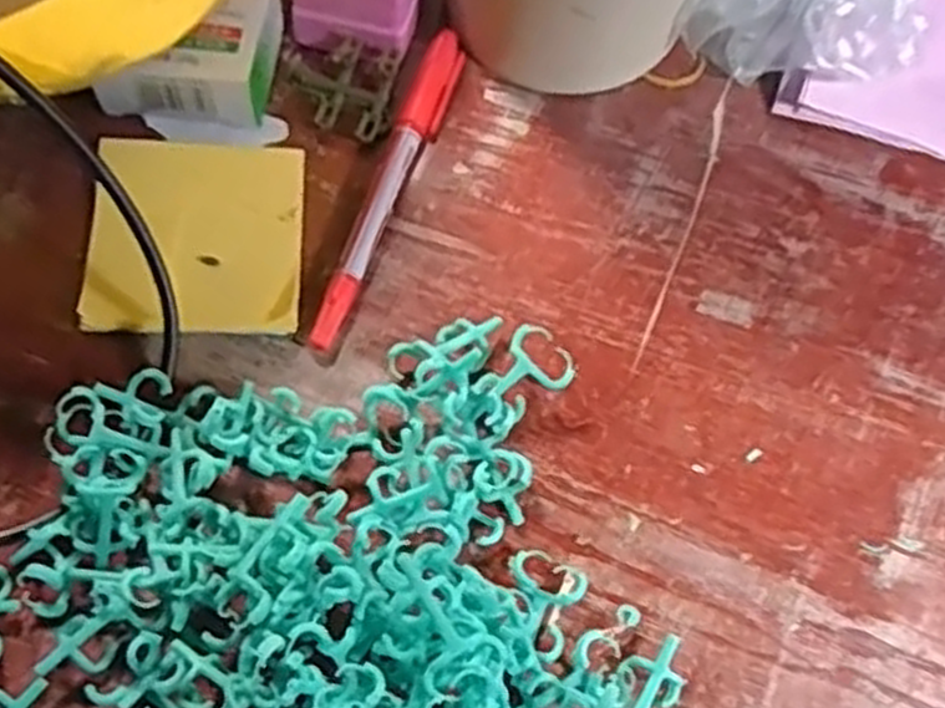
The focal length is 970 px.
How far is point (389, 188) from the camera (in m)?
0.349
